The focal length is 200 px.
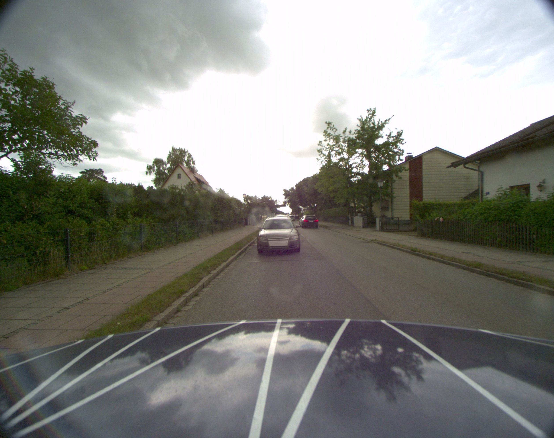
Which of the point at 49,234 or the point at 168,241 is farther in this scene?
the point at 168,241

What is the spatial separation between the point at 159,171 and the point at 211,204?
35.2 metres

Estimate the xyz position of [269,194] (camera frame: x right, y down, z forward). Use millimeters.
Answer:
(-2494, -7833, 64966)

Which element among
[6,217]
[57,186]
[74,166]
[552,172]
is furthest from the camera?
[552,172]

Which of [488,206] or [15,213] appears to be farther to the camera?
[488,206]

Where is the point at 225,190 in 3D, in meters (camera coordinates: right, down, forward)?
(-5.12, -2.81, 20.39)

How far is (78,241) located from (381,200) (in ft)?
80.0

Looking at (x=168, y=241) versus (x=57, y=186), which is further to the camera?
(x=168, y=241)

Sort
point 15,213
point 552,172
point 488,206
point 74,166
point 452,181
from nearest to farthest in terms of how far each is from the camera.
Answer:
point 74,166 → point 15,213 → point 488,206 → point 552,172 → point 452,181

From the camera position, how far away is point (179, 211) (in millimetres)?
10368

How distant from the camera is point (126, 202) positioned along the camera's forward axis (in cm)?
836

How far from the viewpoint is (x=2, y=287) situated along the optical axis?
3.82 meters

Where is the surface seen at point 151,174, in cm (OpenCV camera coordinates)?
(-2743, -958, 4447)

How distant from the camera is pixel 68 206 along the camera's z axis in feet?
20.9

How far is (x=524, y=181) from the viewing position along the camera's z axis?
10253mm

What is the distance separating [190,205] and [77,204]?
625 centimetres

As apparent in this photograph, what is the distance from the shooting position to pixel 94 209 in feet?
24.3

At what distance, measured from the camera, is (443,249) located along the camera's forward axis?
26.9ft

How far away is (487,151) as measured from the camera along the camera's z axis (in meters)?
12.4

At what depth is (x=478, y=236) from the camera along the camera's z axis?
8.10 m

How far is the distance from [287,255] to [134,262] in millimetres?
5306

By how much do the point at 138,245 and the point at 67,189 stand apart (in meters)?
2.74

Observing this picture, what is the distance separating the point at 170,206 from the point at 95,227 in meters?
4.09
